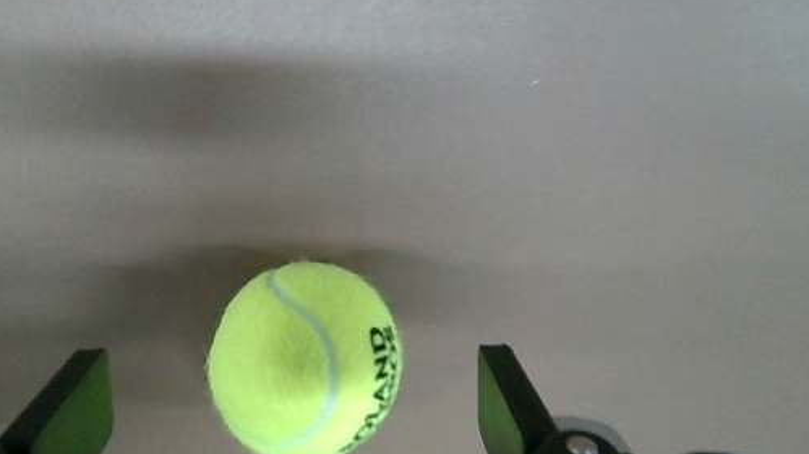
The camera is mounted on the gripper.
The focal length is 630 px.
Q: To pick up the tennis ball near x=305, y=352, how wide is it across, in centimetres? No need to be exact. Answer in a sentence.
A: The span of the tennis ball near x=305, y=352 from edge to edge is 7 centimeters.
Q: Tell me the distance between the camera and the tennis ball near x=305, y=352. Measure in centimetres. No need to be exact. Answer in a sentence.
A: The picture puts the tennis ball near x=305, y=352 at a depth of 20 centimeters.
